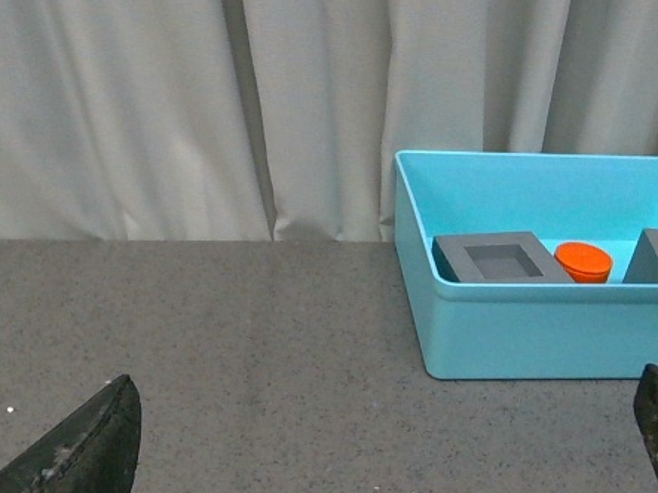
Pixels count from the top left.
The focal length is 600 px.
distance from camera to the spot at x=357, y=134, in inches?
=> Around 24.4 in.
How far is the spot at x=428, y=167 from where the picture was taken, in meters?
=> Its depth is about 0.625 m.
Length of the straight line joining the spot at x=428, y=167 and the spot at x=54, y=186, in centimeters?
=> About 38.8 cm, straight-line.
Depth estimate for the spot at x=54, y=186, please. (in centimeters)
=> Around 61.2 cm.
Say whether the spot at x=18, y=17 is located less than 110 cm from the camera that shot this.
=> Yes
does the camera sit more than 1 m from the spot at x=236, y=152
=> No
